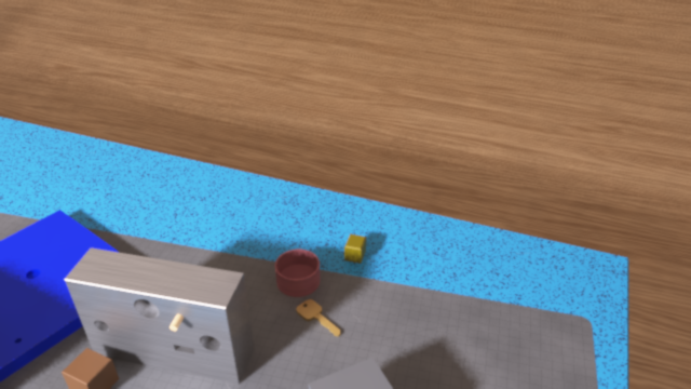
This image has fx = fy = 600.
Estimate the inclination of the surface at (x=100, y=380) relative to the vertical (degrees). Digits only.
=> 0
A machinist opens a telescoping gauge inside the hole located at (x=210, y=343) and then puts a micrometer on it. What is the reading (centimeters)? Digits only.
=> 1.7
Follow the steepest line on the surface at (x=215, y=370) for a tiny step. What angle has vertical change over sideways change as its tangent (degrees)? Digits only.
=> 90
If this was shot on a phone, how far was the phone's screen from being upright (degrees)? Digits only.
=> 37
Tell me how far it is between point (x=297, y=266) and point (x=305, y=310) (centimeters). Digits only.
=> 5.5
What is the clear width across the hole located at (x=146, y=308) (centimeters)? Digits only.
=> 1.9
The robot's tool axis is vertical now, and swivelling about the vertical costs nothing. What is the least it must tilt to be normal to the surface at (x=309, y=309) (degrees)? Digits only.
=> 2
